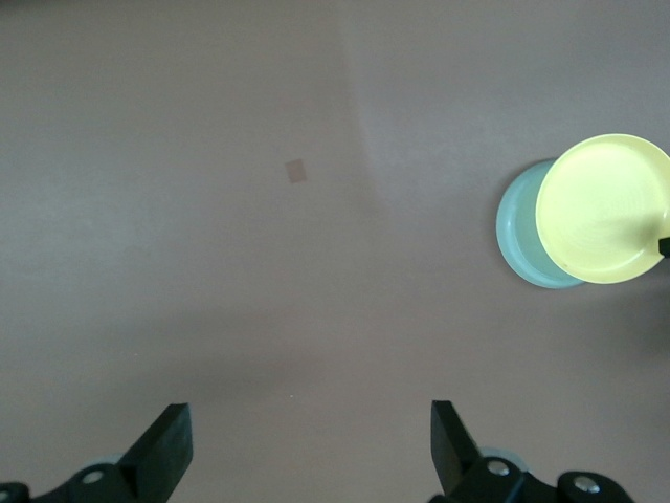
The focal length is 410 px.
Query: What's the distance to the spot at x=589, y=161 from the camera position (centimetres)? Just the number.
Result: 45.3
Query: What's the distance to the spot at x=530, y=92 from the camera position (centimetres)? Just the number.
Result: 55.2
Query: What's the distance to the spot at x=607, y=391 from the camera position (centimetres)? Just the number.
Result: 58.8
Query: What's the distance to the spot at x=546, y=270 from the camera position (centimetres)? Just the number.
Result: 52.3
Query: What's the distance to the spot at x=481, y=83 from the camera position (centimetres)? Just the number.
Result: 55.0
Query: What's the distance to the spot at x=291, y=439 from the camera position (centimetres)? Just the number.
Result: 58.6
